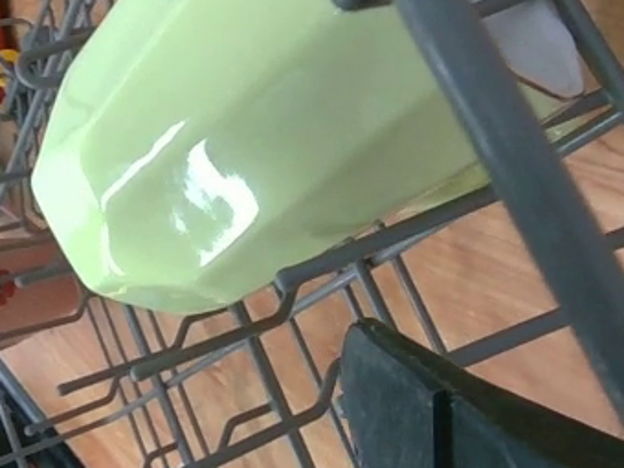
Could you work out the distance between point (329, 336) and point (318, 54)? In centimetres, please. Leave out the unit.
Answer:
22.7
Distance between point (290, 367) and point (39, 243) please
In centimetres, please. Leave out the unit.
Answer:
23.8
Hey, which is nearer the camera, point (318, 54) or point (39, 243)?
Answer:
point (318, 54)
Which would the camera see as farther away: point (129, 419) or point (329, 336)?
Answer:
point (129, 419)
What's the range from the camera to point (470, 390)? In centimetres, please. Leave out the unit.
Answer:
10.8
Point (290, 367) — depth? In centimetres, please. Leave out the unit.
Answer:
37.9
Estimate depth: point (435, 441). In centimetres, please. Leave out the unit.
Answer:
10.4
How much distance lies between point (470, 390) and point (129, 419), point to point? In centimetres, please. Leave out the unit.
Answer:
47.4
